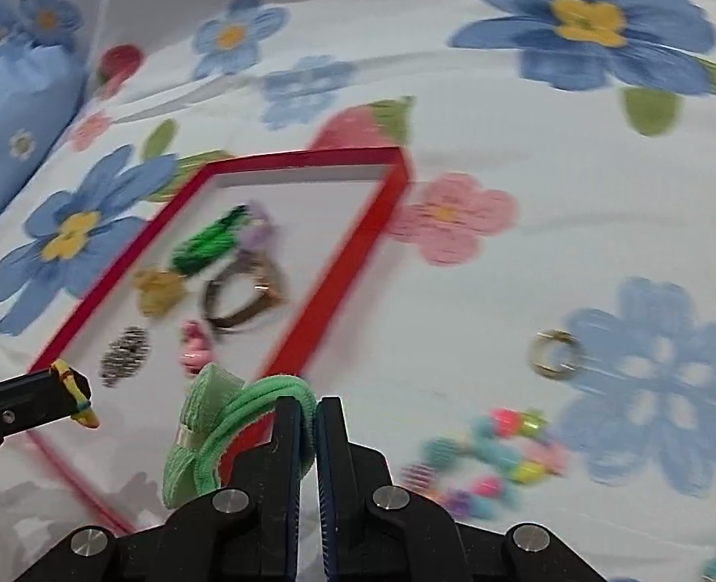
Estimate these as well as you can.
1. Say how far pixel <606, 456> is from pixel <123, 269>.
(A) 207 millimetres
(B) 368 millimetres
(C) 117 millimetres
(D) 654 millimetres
(B)
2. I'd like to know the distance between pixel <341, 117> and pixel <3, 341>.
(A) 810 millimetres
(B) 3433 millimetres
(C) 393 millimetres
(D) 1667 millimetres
(C)
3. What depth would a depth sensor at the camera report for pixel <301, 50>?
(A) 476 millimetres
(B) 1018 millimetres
(A)
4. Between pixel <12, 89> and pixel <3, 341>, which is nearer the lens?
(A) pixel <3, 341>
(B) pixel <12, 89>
(A)
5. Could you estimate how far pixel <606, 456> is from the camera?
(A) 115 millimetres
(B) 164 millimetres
(B)
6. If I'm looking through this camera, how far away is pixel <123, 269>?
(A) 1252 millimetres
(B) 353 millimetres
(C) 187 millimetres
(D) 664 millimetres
(B)
